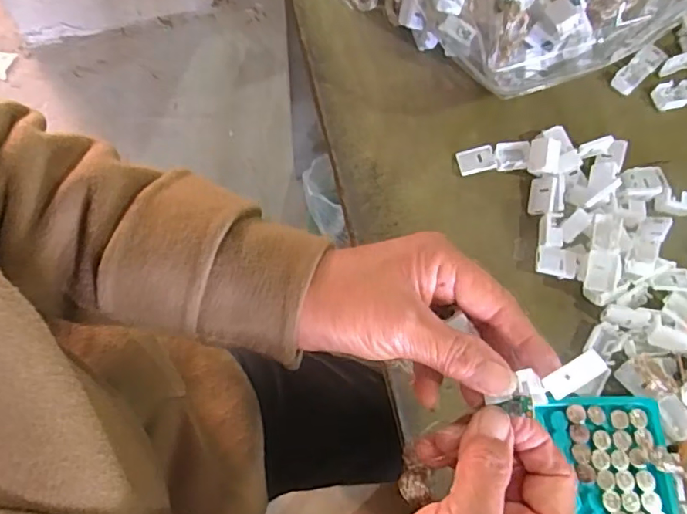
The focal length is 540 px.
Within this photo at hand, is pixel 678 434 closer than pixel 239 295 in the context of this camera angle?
No

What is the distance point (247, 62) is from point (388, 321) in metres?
1.149

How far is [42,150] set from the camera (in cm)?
28.2

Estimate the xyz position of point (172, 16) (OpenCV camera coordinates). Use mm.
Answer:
(-396, -557, 1252)

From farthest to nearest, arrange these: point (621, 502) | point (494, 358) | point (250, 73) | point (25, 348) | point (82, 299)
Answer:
point (250, 73) > point (621, 502) > point (82, 299) > point (494, 358) > point (25, 348)

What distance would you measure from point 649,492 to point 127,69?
126.4cm

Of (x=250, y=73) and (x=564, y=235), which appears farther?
(x=250, y=73)

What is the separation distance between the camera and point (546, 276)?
38.2cm

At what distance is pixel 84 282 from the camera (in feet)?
0.911

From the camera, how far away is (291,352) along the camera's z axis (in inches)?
10.88

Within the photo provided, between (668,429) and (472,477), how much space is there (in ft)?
0.631

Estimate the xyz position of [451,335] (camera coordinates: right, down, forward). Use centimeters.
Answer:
(5.0, 3.6, 25.1)

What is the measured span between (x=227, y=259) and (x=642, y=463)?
0.900ft

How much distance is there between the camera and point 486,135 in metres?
0.415

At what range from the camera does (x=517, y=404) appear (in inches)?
9.64

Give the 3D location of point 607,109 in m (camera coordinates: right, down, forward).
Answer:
(0.209, -0.117, 0.433)

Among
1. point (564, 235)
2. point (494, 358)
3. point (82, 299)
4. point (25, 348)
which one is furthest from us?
point (564, 235)

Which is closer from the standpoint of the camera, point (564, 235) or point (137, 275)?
point (137, 275)

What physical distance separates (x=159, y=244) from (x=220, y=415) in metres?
0.227

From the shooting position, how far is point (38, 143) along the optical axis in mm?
283

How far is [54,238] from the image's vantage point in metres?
0.272

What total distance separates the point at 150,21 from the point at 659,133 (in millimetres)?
1159

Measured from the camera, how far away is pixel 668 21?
36.5cm
